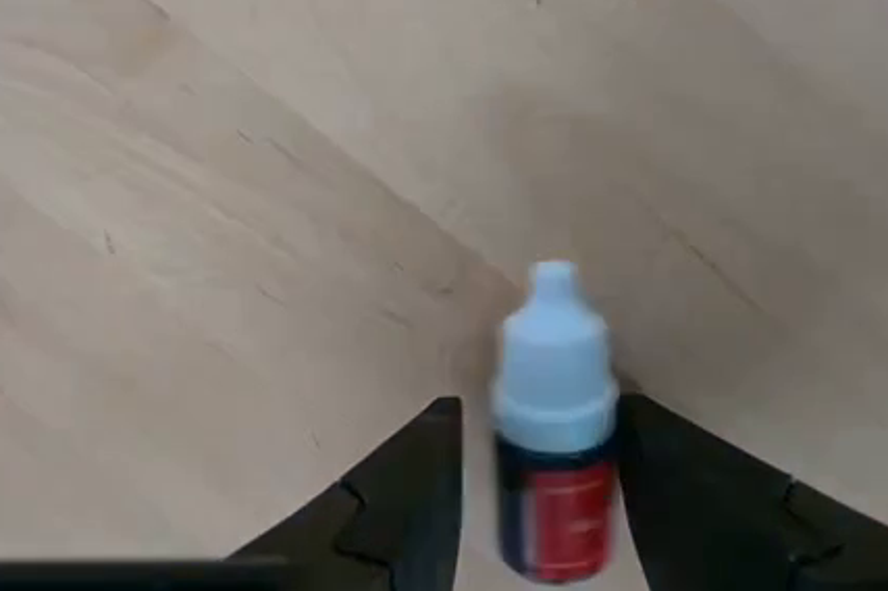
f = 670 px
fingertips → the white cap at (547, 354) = 2.2 centimetres
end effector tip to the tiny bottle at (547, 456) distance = 1.6 centimetres
